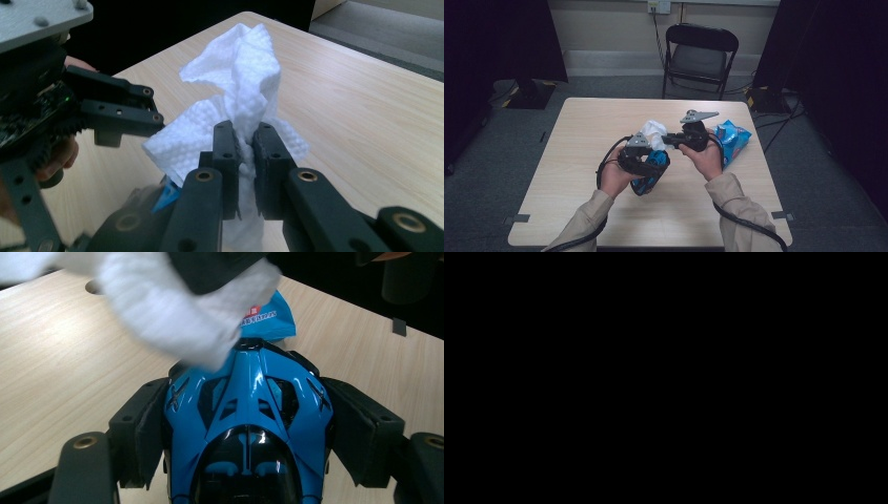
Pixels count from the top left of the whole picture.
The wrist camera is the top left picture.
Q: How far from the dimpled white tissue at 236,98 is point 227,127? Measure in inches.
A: 0.5 inches
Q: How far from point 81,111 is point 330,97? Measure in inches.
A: 12.9 inches
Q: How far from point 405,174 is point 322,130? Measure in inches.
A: 3.9 inches
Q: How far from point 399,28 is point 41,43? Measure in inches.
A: 80.2 inches
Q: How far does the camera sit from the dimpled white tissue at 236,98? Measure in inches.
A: 3.8 inches
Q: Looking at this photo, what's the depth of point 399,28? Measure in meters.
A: 1.546 meters
